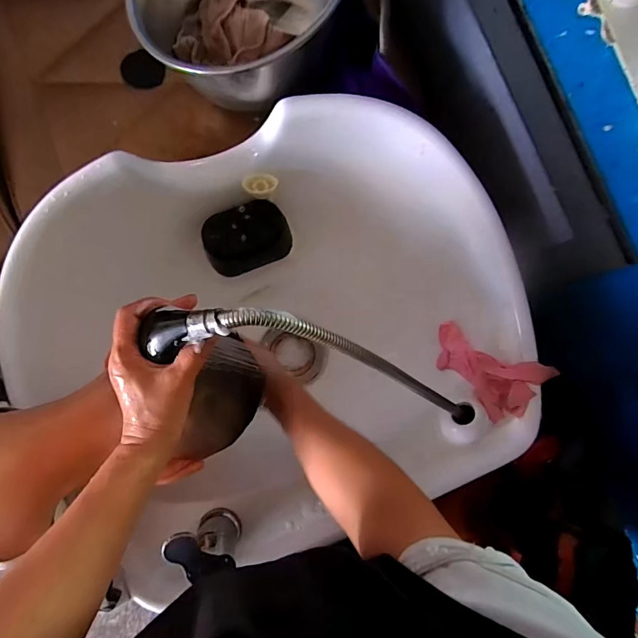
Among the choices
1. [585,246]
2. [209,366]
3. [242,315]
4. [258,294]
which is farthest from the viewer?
[258,294]

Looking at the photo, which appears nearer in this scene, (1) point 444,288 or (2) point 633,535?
(1) point 444,288

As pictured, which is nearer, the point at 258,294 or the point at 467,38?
the point at 467,38

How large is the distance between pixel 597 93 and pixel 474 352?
30.5cm

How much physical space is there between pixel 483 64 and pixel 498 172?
0.447 feet

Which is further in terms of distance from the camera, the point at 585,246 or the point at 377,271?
the point at 377,271

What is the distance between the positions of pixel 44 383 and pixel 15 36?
1.665ft

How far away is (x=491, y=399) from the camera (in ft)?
1.660

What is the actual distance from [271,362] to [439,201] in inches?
11.86

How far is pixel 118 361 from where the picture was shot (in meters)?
0.316

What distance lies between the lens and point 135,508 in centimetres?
30.3

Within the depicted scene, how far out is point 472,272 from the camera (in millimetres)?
511

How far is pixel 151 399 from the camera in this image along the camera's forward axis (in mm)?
313

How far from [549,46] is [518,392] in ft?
1.289

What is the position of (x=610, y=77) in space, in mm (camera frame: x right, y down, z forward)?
(283, -232, 376)

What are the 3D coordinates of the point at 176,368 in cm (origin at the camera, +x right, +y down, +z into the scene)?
(-11.3, 4.0, 31.6)

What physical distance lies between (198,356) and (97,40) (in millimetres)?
569

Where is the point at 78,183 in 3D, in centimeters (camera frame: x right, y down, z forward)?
(-26.7, -14.9, 44.8)

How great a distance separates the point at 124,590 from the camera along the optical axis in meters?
0.436

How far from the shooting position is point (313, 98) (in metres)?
0.477

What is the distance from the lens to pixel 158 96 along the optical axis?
57.7cm

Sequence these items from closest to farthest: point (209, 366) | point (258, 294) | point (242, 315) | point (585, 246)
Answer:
point (242, 315)
point (209, 366)
point (585, 246)
point (258, 294)

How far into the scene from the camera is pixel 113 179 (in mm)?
460
